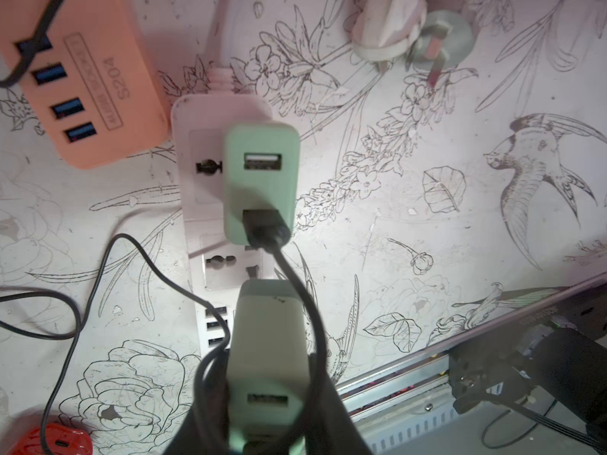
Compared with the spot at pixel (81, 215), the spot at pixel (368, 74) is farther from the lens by 2.9cm.
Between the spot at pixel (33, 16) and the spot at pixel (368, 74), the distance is 16.1cm.
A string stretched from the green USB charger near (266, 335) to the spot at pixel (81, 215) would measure 13.4cm.
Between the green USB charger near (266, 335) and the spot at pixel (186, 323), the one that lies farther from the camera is the spot at pixel (186, 323).
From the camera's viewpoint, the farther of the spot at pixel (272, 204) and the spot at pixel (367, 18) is the spot at pixel (367, 18).
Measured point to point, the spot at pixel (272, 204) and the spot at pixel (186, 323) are 14.2cm apart.
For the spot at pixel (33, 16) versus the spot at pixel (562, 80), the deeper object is the spot at pixel (562, 80).
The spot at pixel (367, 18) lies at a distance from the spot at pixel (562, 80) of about 17.6cm.
